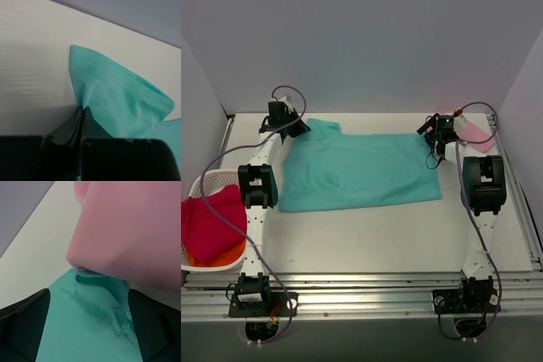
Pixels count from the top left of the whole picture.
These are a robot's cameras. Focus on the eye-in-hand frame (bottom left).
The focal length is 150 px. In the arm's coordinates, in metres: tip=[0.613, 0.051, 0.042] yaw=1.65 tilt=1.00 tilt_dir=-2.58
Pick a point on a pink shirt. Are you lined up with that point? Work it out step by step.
Pink shirt: pixel (139, 230)
Going straight down, the gripper lands at: (98, 287)
Offset right in the image ≈ 0.055 m
Offset up in the image ≈ 0.049 m
Image right, in the arm's axes = (cos(yaw), sin(yaw)) = (cos(1.65), sin(1.65)) = (-0.079, 0.997)
Image up, in the arm's axes = (-sin(yaw), cos(yaw)) = (-0.997, -0.079)
Move = offset right · image right + offset up · image up = 0.055 · (-0.079, 0.997) + 0.049 · (-0.997, -0.079) = (-0.053, 0.051) m
Target = tip + move = (0.613, 0.051) + (-0.053, 0.051) = (0.560, 0.102) m
Length of the move = √((-0.053)² + 0.051²) = 0.074 m
Lined up (within 0.02 m)? 0.074 ≥ 0.02, so no
